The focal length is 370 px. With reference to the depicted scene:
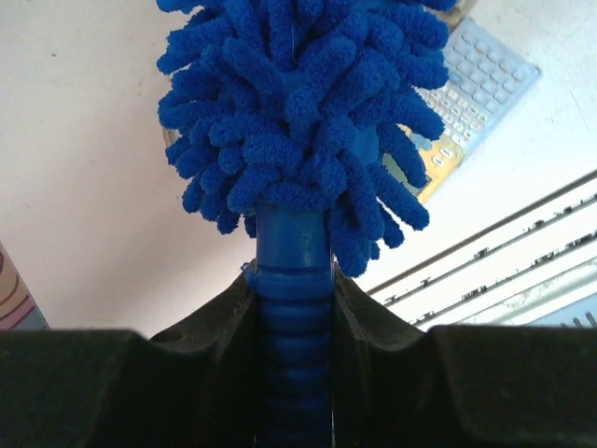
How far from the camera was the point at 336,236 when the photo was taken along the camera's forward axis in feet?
0.35

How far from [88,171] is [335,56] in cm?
41.2

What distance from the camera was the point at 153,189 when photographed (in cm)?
40.1

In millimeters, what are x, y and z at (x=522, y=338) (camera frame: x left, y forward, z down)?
(-21, 34, 11)

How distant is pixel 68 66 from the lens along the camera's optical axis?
410 millimetres

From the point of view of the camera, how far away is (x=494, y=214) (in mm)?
329

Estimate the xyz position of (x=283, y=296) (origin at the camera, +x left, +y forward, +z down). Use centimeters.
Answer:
(0.5, 11.0, 2.2)

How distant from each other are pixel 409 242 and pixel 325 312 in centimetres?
25.4

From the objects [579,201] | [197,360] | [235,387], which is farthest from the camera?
[579,201]

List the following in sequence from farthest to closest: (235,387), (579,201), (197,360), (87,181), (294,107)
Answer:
(87,181)
(579,201)
(294,107)
(235,387)
(197,360)

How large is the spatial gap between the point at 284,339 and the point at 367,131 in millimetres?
66

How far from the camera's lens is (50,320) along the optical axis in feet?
1.47

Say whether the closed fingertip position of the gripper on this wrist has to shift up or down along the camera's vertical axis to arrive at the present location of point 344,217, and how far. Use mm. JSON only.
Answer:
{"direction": "up", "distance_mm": 20}

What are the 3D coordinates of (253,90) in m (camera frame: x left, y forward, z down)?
(0.013, 0.102, -0.037)

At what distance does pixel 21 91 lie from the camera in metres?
0.43

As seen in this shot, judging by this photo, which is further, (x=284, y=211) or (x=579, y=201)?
(x=579, y=201)

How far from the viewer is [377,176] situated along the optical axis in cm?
11.0

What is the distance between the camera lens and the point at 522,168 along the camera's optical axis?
12.64 inches

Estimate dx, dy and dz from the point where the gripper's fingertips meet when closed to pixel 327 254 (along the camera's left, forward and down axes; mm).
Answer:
(-11, -36, -8)

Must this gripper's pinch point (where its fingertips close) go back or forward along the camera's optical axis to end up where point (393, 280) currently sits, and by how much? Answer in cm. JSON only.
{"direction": "forward", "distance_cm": 20.5}

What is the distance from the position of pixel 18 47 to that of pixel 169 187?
250 mm

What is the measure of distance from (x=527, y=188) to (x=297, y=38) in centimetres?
30.1

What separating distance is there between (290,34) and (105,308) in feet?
1.41

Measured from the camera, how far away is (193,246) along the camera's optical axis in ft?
1.30

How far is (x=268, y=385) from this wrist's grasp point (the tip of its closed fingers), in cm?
5.0

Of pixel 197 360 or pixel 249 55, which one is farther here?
pixel 249 55

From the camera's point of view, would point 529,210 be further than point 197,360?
Yes
